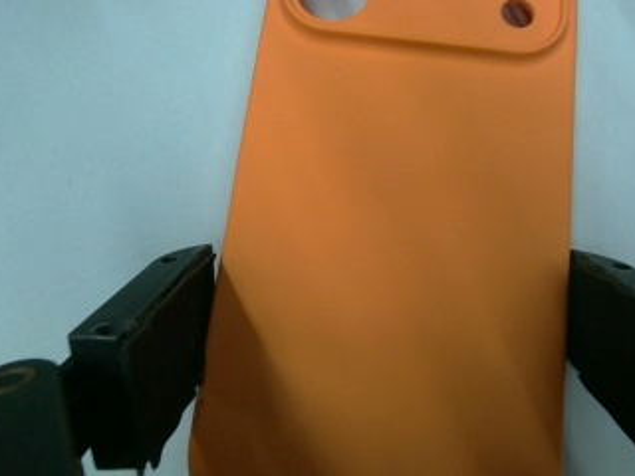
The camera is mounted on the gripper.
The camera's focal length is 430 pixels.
**Question:** please estimate depth for the orange phone case @ (399, 246)
A) 79 mm
B) 237 mm
C) 114 mm
D) 164 mm
**Answer:** A

**Question:** Range to the spot at pixel (235, 270)?
A) 81 mm
B) 254 mm
C) 144 mm
**Answer:** A

**Question:** How far into the scene is the spot at pixel (358, 407), counting from the camera?
A) 35 mm
B) 75 mm
**Answer:** B

**Question:** 70 mm: is the spot at pixel (167, 62) farther than that from the camera?
A) No
B) Yes
**Answer:** B

**Question:** Distance of the spot at pixel (501, 46) from the lens?
A) 16 mm
B) 83 mm
C) 28 mm
D) 48 mm
**Answer:** B

**Question:** Where along the depth axis is the spot at pixel (443, 429), counting from the camera?
A) 161 mm
B) 74 mm
C) 34 mm
**Answer:** B

